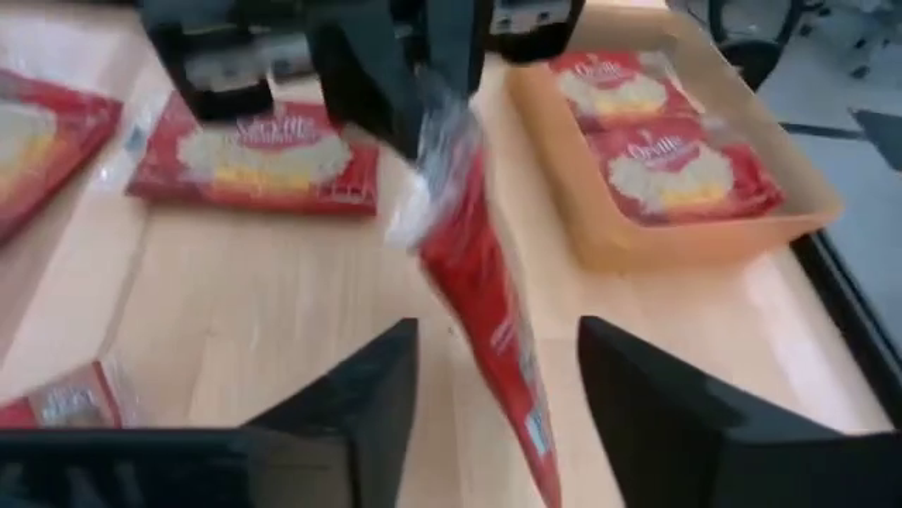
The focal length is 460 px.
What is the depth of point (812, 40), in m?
2.569
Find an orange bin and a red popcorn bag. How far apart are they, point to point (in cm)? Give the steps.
Orange bin: at (618, 244), depth: about 28.7 cm
Red popcorn bag: at (274, 162), depth: about 31.2 cm
Difference across the image: about 23.5 cm
Depth difference = 31.2 - 28.7 = 2.5 cm
Total distance = sqrt(difference across the image^2 + depth difference^2) = sqrt(23.5^2 + 2.5^2) = 23.6 cm
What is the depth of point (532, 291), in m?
0.310
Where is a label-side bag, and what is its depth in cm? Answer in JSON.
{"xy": [684, 174], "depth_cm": 35.5}
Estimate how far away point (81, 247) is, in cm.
26.8
